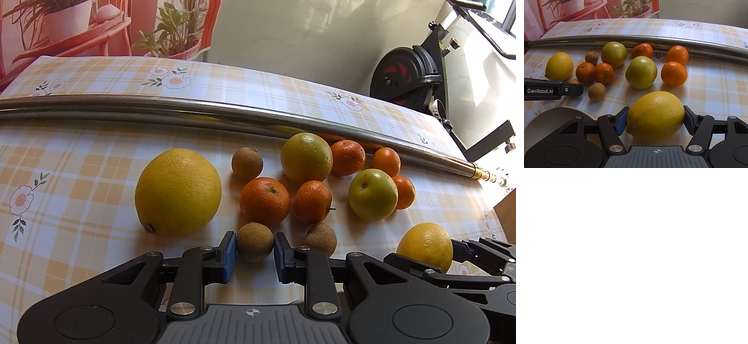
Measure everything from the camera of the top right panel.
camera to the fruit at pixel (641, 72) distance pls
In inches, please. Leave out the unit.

7.1

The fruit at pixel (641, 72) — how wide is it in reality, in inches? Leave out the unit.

1.6

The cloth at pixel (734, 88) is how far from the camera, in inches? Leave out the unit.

7.6

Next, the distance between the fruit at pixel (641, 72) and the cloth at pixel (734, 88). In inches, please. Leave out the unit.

5.9

